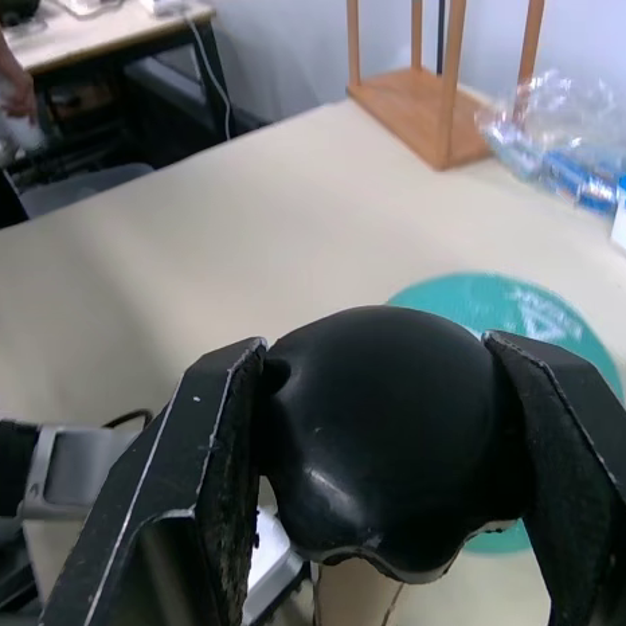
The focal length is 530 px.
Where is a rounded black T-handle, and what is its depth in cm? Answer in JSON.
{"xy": [391, 446], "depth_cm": 7.5}
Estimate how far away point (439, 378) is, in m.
0.082
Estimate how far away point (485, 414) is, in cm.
8.0
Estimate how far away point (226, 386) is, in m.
0.074
